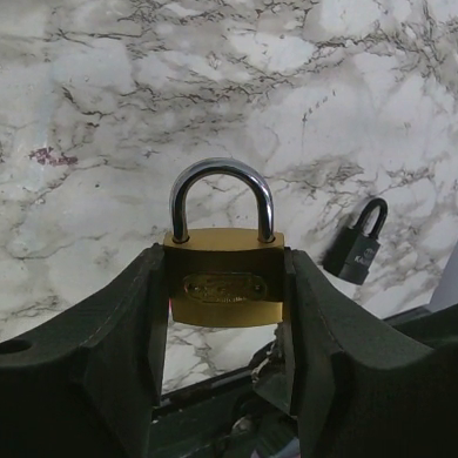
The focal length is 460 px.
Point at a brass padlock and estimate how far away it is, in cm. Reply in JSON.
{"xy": [224, 271], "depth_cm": 13.9}
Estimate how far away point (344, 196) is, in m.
0.436
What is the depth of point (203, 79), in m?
0.284
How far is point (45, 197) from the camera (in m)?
0.253
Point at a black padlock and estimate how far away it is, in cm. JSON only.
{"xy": [350, 256], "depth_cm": 44.4}
